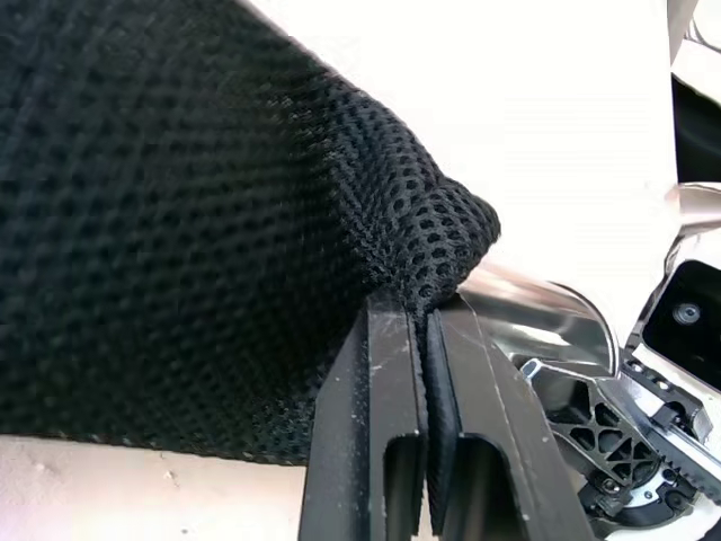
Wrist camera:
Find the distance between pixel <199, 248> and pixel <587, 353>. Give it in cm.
About 9.3 centimeters
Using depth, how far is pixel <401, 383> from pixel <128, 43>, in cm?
About 6.4 centimeters
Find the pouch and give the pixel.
<193, 203>
